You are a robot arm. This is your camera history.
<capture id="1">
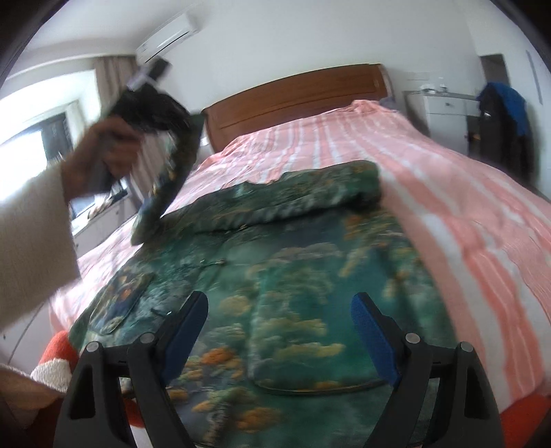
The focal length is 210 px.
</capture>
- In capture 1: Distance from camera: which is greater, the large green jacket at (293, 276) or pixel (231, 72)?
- Pixel (231, 72).
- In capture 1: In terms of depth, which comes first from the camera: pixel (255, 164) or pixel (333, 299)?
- Pixel (333, 299).
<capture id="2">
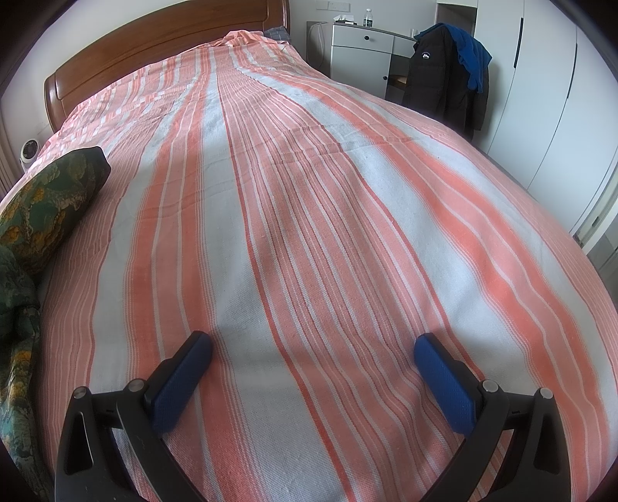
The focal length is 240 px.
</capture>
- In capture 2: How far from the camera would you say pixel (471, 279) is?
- ~4.3 inches.
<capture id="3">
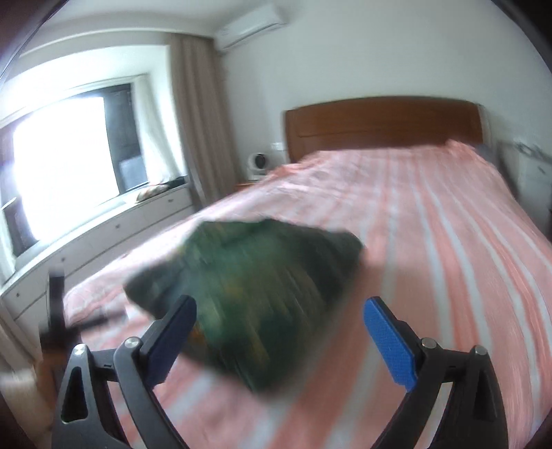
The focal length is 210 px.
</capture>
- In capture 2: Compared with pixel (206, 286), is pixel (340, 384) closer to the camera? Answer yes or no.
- Yes.
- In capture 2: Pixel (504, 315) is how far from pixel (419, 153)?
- ~6.0 inches.
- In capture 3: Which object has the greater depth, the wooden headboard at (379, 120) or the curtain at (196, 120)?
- The curtain.
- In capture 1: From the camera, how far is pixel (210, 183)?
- ~38.9 inches.
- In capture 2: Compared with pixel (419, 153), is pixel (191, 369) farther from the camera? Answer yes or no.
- No.
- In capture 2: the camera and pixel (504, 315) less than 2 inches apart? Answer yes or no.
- No.
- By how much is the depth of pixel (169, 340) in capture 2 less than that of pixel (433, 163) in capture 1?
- 13.7 inches.
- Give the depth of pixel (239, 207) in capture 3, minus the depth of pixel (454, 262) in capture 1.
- 31.2 inches.
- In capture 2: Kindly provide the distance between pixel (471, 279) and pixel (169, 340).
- ~6.2 inches.
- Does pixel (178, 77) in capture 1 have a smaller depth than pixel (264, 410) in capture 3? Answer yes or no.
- No.
